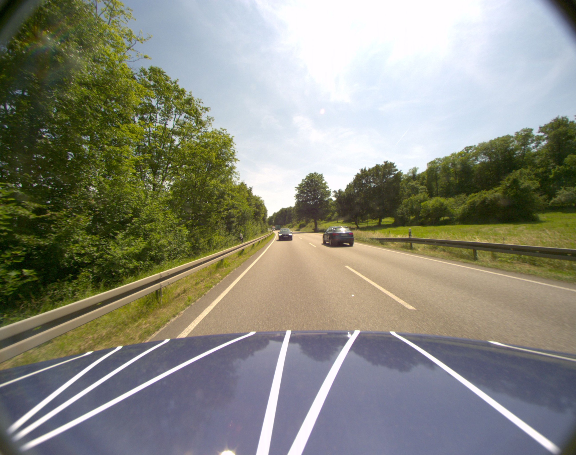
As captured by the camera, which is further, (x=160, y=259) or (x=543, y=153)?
(x=543, y=153)

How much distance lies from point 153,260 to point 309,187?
58521mm

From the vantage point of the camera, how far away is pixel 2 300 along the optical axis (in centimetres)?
418

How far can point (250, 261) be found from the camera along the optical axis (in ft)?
34.4

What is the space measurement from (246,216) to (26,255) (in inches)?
829

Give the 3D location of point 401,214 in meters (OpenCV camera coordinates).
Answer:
(27.71, -3.80, 49.76)

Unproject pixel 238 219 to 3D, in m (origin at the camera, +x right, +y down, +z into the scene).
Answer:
(-6.23, -1.21, 24.66)

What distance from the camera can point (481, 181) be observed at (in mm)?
76429

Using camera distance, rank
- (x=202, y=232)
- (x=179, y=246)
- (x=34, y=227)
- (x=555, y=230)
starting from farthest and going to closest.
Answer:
(x=555, y=230) > (x=202, y=232) > (x=179, y=246) > (x=34, y=227)

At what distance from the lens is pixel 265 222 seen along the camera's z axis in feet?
208

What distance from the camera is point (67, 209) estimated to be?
5.19 meters

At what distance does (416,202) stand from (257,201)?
3795cm

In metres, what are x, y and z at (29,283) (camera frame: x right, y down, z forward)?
(-5.79, 1.20, 4.52)

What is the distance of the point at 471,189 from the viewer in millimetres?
74923

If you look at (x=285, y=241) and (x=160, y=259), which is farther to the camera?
(x=285, y=241)

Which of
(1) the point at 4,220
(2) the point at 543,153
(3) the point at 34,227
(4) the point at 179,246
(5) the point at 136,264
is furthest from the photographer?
(2) the point at 543,153

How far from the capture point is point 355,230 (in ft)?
45.7

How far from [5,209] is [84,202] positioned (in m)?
1.48

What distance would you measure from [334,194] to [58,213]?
6351cm

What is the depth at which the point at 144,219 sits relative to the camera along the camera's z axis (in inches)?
276

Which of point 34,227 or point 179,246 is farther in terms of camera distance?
point 179,246

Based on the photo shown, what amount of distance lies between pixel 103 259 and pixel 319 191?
58.1m

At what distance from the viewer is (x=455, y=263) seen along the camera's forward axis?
798 cm
